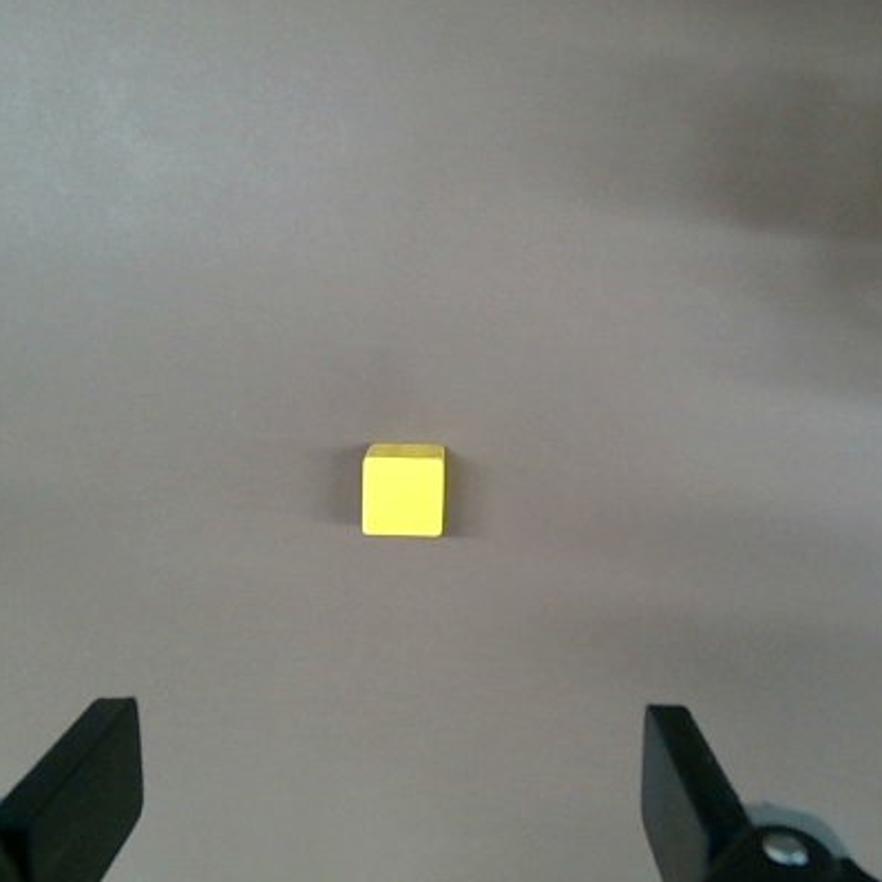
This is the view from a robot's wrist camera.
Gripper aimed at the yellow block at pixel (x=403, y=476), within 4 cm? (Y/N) Y
